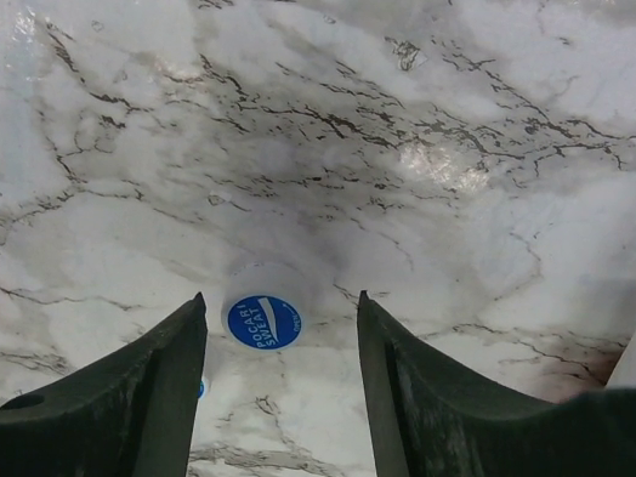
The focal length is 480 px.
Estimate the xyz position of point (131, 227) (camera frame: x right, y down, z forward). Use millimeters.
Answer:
(-62, -4, 156)

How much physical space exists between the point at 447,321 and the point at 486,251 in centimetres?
3.2

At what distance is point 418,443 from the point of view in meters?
0.072

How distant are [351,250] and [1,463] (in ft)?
0.402

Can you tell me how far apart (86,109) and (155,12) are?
3.5 cm

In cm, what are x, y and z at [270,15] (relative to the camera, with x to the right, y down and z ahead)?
(-1.2, -5.6, 12.1)

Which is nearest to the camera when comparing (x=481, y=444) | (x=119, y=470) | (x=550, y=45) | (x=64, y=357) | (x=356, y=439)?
(x=481, y=444)

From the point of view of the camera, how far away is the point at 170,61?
127mm

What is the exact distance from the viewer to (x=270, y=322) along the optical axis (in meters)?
0.159

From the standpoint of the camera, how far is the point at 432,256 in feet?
0.529

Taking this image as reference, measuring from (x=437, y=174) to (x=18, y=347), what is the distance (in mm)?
177

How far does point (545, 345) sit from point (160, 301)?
0.480ft

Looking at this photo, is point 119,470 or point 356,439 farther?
point 356,439

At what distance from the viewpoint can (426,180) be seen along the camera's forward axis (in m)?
0.146

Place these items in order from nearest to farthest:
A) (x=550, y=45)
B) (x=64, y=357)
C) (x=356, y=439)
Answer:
(x=550, y=45), (x=64, y=357), (x=356, y=439)

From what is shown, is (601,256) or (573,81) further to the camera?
(601,256)

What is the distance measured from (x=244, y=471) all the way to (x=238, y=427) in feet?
0.119

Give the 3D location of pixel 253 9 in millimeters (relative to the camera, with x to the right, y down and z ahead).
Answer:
(-16, -58, 120)

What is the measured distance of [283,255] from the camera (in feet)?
0.531

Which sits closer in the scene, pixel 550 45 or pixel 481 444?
pixel 481 444

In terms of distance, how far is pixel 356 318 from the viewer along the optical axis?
177mm

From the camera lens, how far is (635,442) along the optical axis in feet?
0.108

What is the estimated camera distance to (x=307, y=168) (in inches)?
5.66
